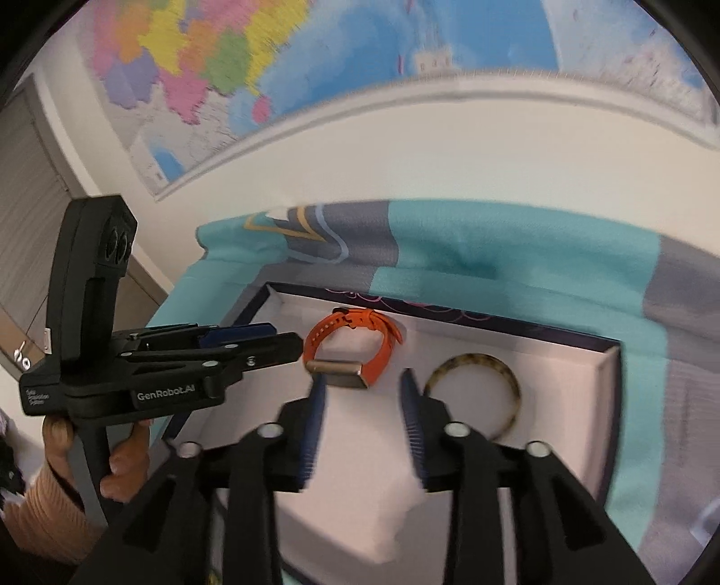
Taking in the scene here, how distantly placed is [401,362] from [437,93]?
0.662ft

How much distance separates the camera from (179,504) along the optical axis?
4.2 centimetres

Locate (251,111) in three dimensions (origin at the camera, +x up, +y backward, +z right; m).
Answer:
(0.219, -0.226, -0.121)

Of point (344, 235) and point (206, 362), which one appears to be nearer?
point (206, 362)

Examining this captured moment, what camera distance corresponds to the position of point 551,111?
0.12m

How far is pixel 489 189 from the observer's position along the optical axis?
0.644 ft

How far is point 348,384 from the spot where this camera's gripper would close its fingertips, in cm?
5.8

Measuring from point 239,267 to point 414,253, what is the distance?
259mm

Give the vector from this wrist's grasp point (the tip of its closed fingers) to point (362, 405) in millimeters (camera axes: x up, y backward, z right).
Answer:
(-27, -49, 0)

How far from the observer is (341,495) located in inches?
5.62

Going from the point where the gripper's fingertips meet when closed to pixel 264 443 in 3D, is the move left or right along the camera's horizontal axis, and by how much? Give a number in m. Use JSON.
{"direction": "left", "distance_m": 0.029}

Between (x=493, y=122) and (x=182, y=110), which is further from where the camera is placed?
(x=182, y=110)

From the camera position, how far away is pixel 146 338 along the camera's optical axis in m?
0.13

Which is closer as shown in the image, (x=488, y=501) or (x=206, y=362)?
(x=488, y=501)

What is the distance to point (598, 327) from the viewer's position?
13.9cm

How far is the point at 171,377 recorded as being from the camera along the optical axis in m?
0.09

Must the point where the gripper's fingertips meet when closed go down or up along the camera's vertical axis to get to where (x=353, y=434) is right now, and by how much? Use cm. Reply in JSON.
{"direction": "down", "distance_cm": 4.4}

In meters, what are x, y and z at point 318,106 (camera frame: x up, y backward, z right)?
(0.188, -0.200, -0.039)

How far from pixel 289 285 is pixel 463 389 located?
0.17 metres

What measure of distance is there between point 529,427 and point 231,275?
1.286ft

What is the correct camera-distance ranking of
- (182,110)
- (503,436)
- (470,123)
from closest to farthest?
1. (503,436)
2. (470,123)
3. (182,110)

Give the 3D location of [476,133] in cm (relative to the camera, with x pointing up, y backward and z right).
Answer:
(13.5, -16.4, 8.7)

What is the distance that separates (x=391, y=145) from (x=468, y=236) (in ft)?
0.34

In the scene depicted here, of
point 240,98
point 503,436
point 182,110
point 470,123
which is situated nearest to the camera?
point 503,436

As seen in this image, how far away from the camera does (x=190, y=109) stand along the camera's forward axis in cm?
24.5

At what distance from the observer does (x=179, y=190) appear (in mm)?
425

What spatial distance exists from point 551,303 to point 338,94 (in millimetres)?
243
